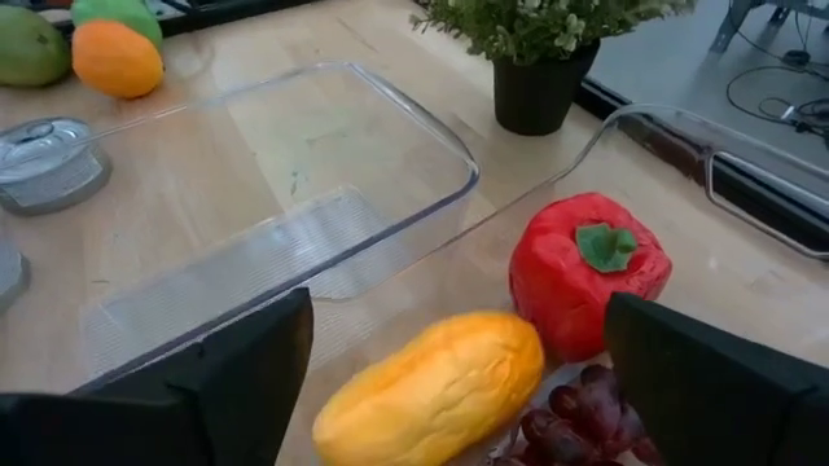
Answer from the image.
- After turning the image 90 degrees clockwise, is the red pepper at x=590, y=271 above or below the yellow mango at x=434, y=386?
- below
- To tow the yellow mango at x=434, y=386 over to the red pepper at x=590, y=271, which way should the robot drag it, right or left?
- right
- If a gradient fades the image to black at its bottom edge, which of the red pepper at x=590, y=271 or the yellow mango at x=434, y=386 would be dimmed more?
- the yellow mango
